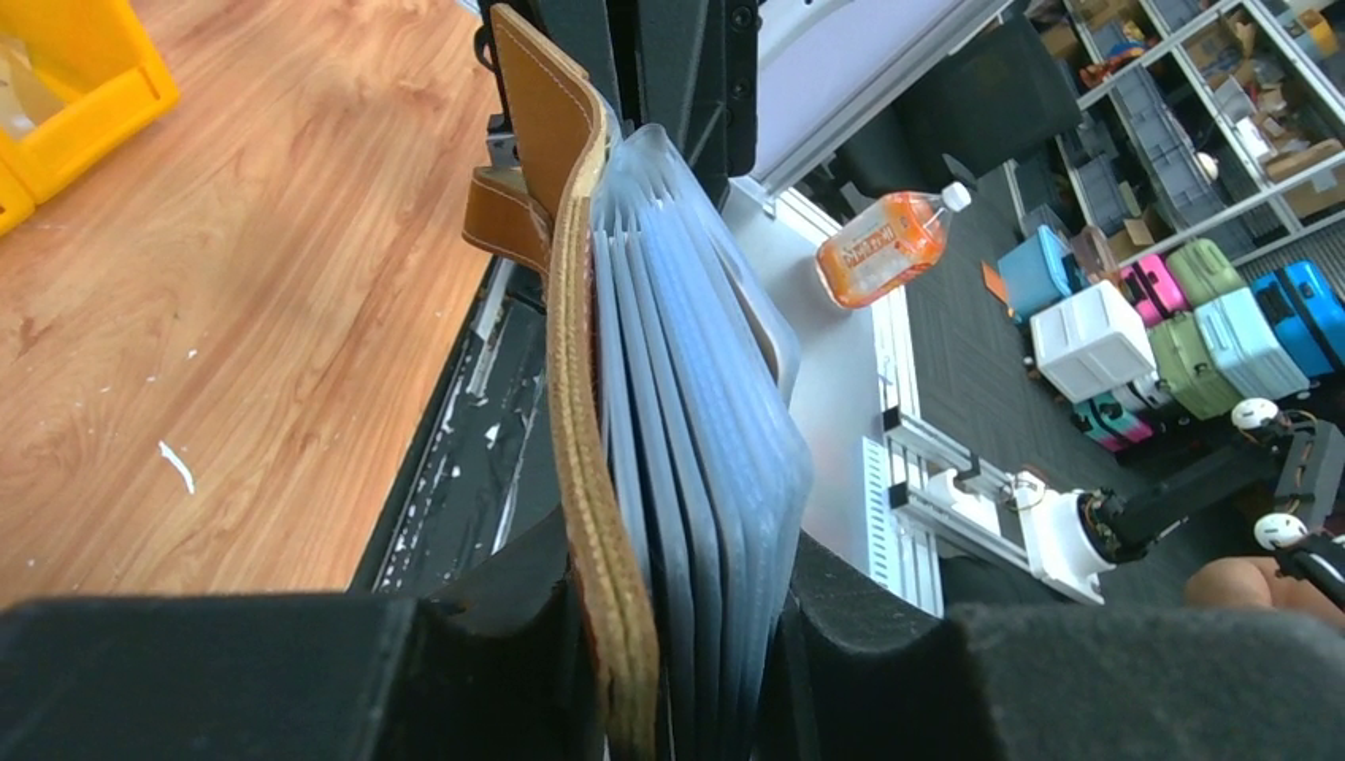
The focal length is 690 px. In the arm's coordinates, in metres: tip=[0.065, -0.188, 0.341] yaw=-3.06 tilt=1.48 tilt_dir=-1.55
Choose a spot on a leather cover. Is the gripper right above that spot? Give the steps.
Leather cover: pixel (571, 317)
Going straight down, the gripper lands at: (322, 685)
Gap right in the picture ≈ -0.053 m, after correcting for the viewing angle (in raw pixels, the point is right of the landing spot)
Gap up in the picture ≈ -0.017 m, after correcting for the viewing angle (in raw pixels, the point is above the landing spot)
Picture right, in the arm's axes = (cos(yaw), sin(yaw)) = (cos(-3.06), sin(-3.06)) = (-0.997, -0.082)
Picture up, in the arm's axes = (-sin(yaw), cos(yaw)) = (0.082, -0.997)
Move = gap right × picture right + gap up × picture up = -0.053 × (-0.997, -0.082) + (-0.017) × (0.082, -0.997) = (0.051, 0.021) m
Goal = tip + move = (0.065, -0.188) + (0.051, 0.021) = (0.116, -0.167) m
Distance to move = √(0.051² + 0.021²) = 0.055 m
Lined up (within 0.02 m)? 0.055 ≥ 0.02, so no
